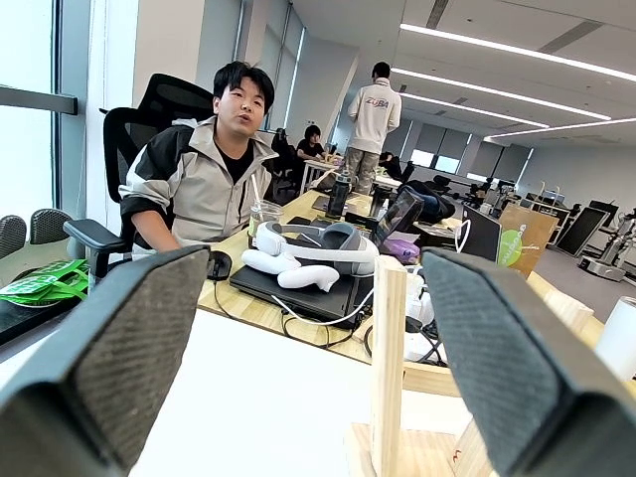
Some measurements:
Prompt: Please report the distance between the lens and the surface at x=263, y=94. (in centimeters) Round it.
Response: I'd say 102 cm.

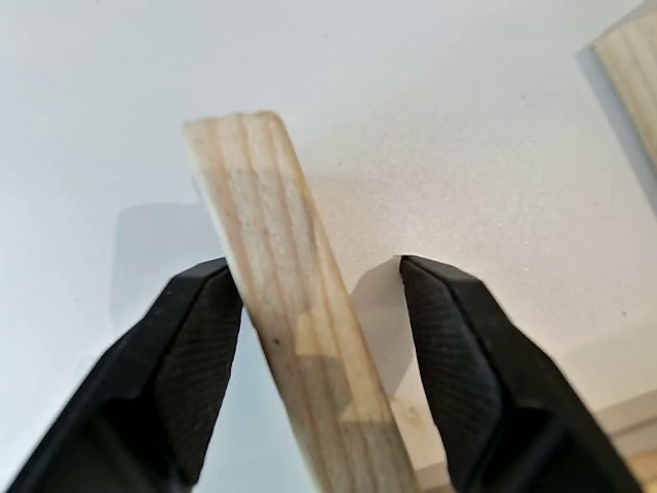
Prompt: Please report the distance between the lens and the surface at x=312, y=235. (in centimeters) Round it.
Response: I'd say 8 cm.

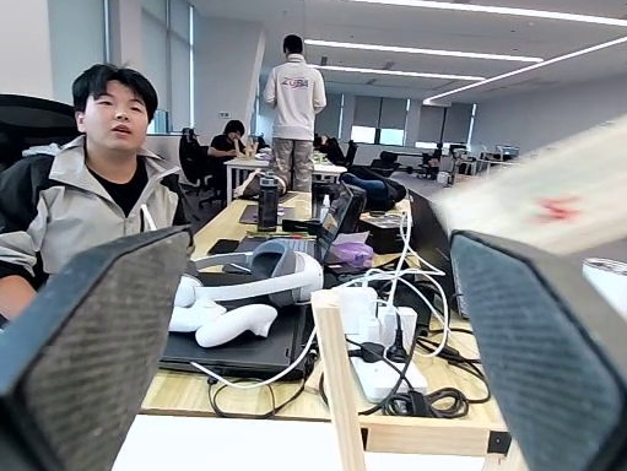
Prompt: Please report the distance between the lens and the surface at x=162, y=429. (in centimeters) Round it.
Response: I'd say 44 cm.

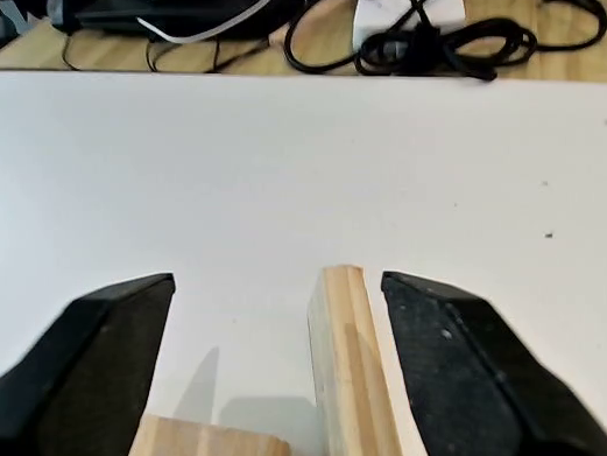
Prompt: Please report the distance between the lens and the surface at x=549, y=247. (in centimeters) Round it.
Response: I'd say 19 cm.

